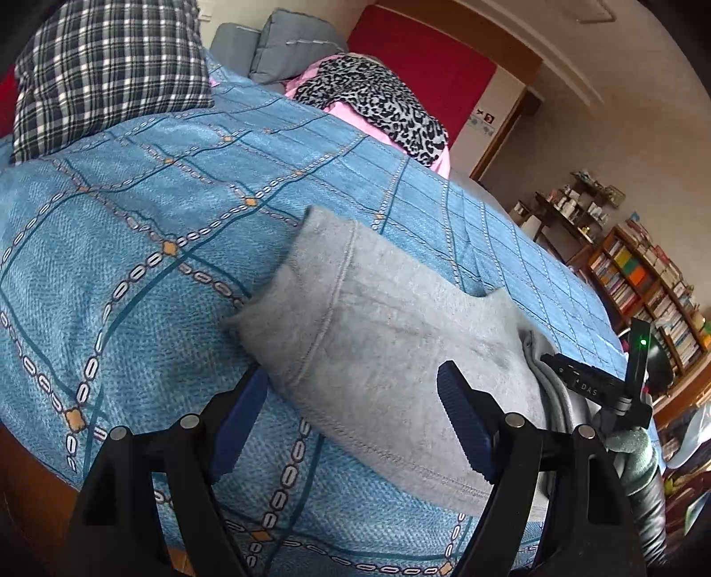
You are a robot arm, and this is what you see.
<question>Find the depth of pixel (535, 319).</question>
<answer>I'd estimate 41.7 cm.</answer>
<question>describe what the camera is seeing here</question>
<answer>A wrist-style view of a gripper over a bed with a grey garment lying on a blue chain-patterned cover, a second gripper at the right, and pillows and bookshelves further back.</answer>
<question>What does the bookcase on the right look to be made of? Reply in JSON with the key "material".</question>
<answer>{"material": "wood"}</answer>
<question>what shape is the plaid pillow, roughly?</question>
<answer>It's roughly square.</answer>
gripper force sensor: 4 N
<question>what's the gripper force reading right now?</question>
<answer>The gripper force sensor reads 4 N.</answer>
<question>Is the blue checked bedspread at pixel (146, 213) at less than 11 cm from the camera? Write 1 for yes and 0 for no.</question>
<answer>0</answer>
